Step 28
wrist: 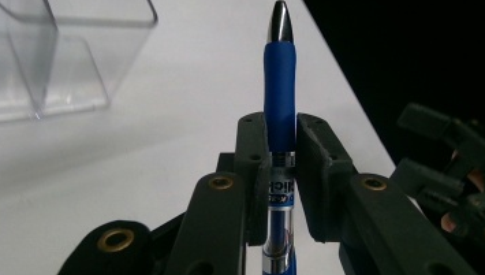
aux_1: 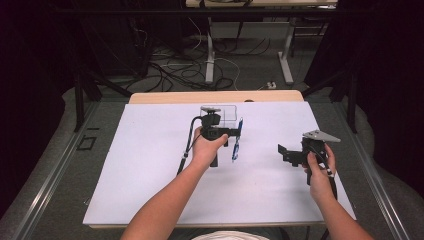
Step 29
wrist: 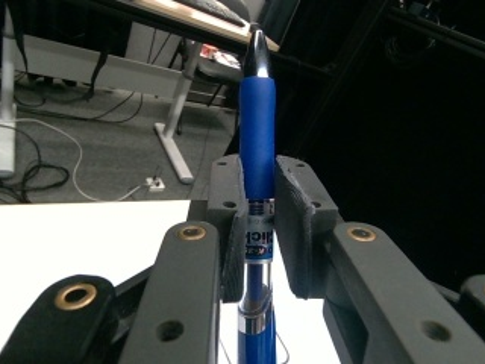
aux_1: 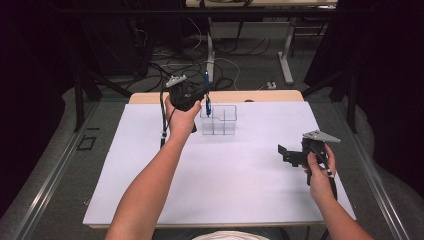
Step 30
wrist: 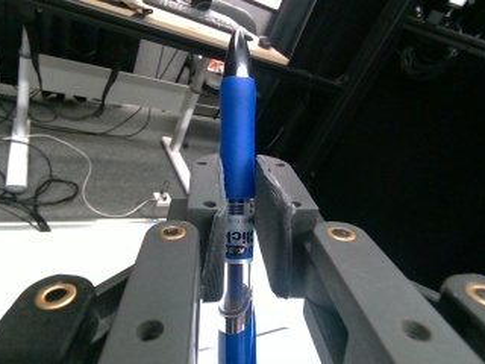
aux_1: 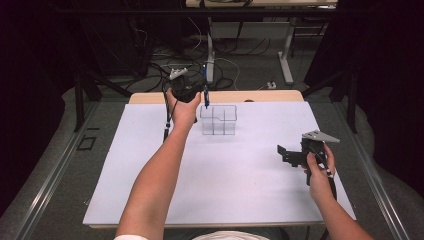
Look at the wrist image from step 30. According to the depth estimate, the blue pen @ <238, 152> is 112 mm from the camera.
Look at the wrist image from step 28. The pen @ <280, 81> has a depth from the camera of 98 mm.
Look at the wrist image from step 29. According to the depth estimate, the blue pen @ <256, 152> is 109 mm from the camera.
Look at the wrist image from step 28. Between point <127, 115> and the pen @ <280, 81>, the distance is 145 mm.
